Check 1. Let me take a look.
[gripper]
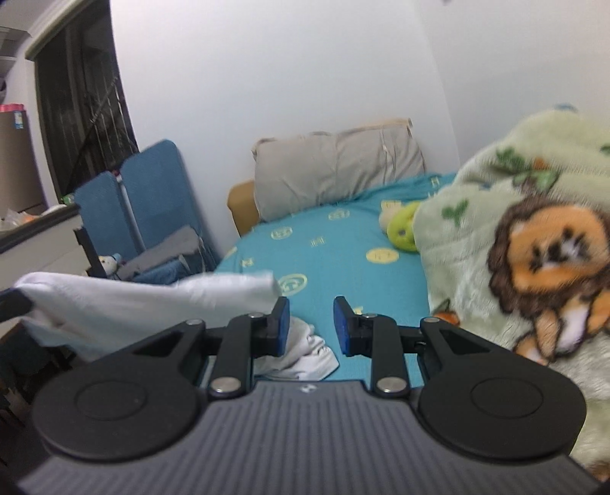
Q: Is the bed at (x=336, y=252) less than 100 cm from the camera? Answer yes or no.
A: yes
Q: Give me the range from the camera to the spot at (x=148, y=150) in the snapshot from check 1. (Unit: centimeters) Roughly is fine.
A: 119
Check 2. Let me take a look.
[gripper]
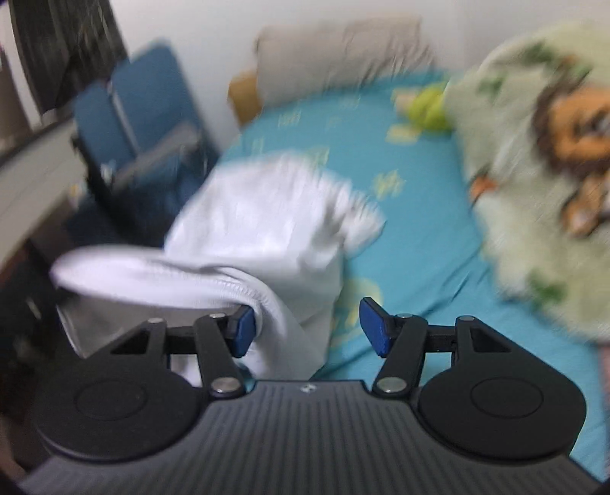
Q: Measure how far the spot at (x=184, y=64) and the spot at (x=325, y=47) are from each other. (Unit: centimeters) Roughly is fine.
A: 66
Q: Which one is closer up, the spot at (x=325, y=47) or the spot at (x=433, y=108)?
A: spot at (x=433, y=108)
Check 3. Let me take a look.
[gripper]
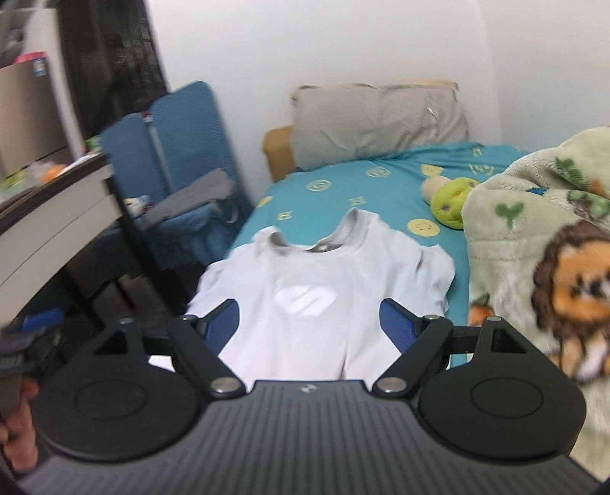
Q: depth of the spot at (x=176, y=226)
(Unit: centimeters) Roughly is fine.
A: 99
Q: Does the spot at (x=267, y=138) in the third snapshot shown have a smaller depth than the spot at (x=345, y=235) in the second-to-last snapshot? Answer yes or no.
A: no
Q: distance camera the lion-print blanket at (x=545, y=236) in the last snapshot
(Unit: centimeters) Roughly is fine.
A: 23
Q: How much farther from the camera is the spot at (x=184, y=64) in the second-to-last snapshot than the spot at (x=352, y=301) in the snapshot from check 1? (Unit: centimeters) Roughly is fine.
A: 57
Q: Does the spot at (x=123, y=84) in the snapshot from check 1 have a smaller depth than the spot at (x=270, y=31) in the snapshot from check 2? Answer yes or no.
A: no
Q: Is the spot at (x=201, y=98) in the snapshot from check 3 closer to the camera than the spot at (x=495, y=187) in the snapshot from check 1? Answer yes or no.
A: no
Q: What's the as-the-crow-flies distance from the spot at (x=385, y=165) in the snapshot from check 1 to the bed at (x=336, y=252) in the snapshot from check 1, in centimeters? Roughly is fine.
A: 49
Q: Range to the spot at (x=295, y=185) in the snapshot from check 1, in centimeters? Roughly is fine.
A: 106
